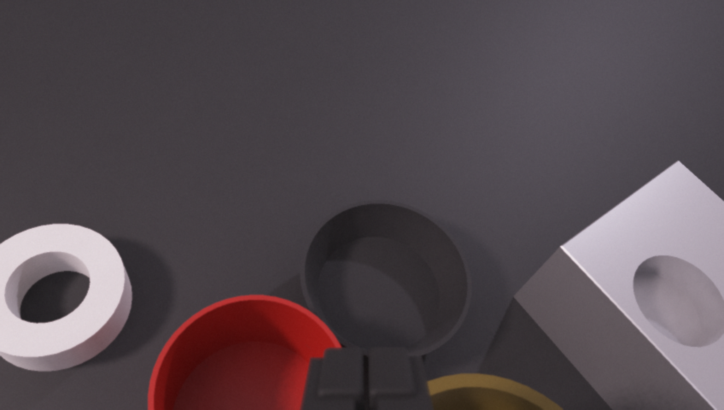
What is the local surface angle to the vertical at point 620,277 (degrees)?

90

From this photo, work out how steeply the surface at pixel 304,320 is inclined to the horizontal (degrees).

90

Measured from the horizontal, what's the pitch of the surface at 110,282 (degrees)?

0

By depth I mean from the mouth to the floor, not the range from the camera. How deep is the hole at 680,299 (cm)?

1.7

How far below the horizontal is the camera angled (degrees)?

57

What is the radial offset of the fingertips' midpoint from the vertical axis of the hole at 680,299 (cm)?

16.0

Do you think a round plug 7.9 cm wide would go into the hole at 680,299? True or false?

False

